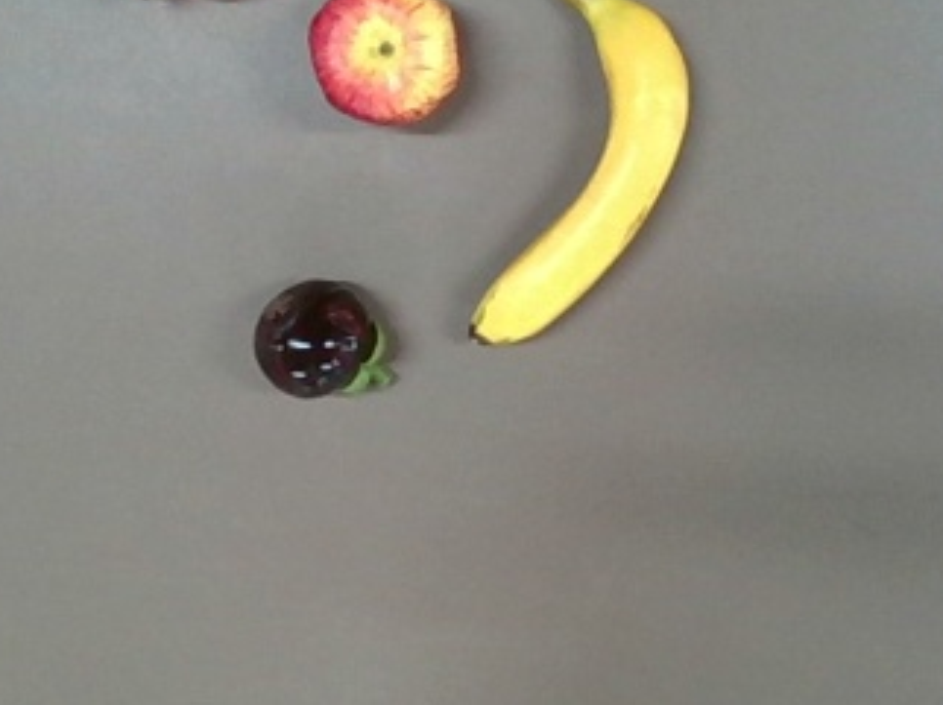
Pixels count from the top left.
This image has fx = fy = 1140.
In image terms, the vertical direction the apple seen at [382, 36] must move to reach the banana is down.
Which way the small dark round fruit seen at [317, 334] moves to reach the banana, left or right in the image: right.
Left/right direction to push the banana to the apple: left.
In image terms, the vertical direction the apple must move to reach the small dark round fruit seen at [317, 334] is down.
